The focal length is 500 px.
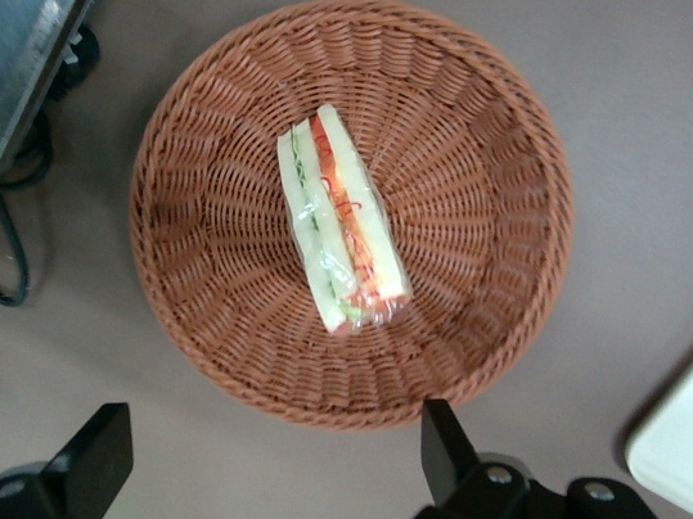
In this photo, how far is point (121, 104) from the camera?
36.6 centimetres

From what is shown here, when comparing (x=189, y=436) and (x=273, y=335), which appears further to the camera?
(x=189, y=436)

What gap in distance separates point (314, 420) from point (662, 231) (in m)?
0.298

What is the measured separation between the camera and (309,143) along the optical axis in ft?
1.055

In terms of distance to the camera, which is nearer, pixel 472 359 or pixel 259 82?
pixel 259 82

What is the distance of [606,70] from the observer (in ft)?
1.139

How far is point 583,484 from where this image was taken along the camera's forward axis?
10.3 centimetres

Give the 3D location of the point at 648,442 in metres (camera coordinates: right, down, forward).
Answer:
(0.252, 0.153, 0.420)

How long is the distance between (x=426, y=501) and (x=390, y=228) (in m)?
0.258

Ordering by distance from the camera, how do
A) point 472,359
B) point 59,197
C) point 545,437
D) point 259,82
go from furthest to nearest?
point 545,437 > point 59,197 > point 472,359 > point 259,82

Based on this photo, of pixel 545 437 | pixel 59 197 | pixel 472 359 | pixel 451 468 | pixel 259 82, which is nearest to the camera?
pixel 451 468

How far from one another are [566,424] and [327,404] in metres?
0.209

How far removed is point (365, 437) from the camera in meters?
0.434

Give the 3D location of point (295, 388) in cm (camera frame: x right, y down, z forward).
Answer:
(-3.9, 9.8, 38.0)

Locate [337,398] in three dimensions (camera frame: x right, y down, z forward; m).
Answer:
(-0.007, 0.105, 0.377)

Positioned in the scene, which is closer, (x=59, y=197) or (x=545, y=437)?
(x=59, y=197)

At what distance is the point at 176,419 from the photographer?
438mm

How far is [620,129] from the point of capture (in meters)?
0.358

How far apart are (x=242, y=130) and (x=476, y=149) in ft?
0.549

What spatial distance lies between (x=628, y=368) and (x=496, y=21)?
29.1cm

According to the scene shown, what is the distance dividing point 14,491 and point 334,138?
25.1 cm

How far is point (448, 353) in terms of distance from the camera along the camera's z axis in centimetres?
37.6

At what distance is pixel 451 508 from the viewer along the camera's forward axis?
0.094 meters
